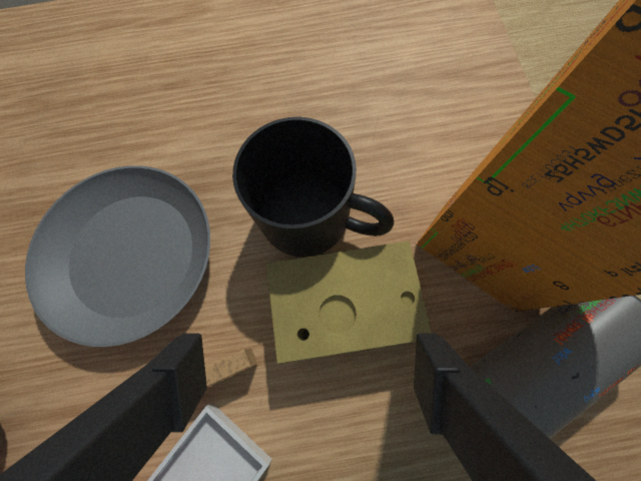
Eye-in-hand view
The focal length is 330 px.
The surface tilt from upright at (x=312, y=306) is 90 deg.
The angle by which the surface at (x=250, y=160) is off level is 90 deg.
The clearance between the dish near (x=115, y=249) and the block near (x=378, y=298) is 4.7 centimeters.
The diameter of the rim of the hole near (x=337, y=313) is 2.4 centimeters.
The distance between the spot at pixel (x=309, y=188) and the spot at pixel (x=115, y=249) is 16.6 centimeters.
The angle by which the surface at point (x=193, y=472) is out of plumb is 90 deg.
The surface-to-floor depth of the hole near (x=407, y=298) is 0.4 centimeters.
